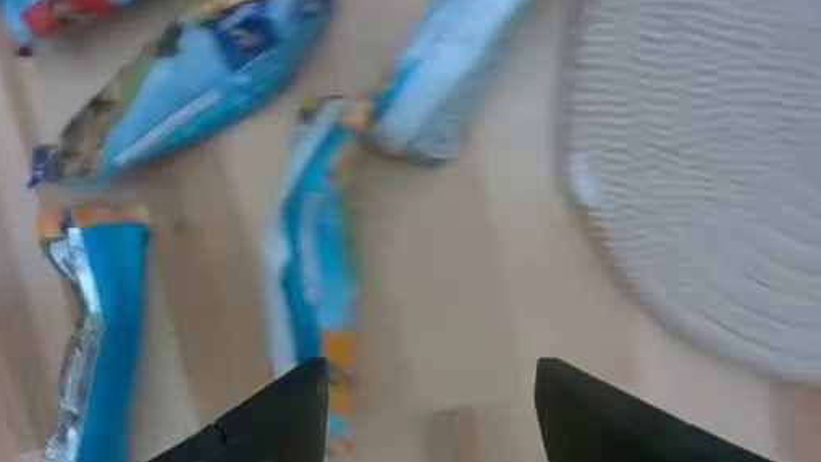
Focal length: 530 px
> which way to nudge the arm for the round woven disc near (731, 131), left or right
Right.
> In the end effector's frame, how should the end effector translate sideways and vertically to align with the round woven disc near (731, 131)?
Right by 4.1in and up by 1.7in.
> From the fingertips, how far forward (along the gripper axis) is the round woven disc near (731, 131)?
3.4in.
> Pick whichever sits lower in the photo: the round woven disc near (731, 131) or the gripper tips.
The gripper tips.
